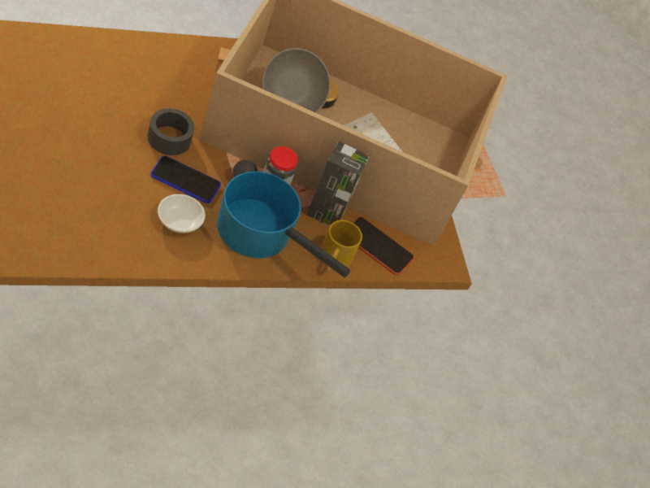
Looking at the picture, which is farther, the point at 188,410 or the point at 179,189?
the point at 188,410

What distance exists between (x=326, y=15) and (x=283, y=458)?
1263mm

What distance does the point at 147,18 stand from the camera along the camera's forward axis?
421.7 centimetres

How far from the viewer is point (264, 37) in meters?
2.893

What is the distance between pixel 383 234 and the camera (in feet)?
8.654

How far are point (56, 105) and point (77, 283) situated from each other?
482 millimetres

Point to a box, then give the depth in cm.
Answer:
(337, 184), 251.8 cm

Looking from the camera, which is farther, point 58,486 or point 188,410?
point 188,410

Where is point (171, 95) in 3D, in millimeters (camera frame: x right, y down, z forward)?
(-366, -353, 2739)

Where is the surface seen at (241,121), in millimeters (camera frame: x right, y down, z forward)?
(-187, -275, 2588)

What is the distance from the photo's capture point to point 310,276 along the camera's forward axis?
2.521 meters

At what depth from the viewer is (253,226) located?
8.389ft

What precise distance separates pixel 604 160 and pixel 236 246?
7.586 ft

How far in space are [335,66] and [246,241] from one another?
0.647 metres

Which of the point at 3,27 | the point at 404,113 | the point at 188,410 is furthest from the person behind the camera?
the point at 188,410

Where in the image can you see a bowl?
(181,213)

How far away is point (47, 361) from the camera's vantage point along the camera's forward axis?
3.261 metres

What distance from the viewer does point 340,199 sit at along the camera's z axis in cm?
254.8

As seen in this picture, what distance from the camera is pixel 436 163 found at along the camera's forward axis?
9.288 ft
